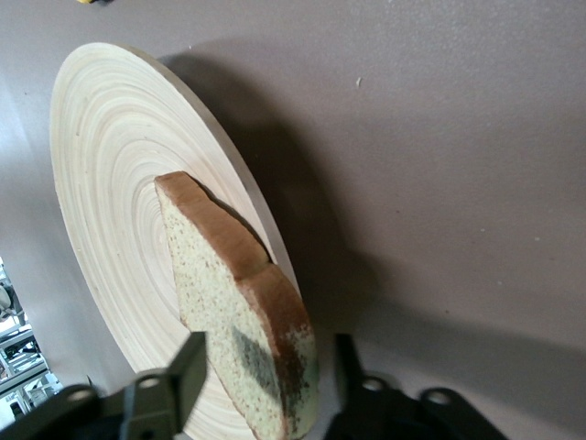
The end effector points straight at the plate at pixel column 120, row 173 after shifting 12.3 cm left and 8.3 cm up.
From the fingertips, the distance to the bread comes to 3.2 cm.
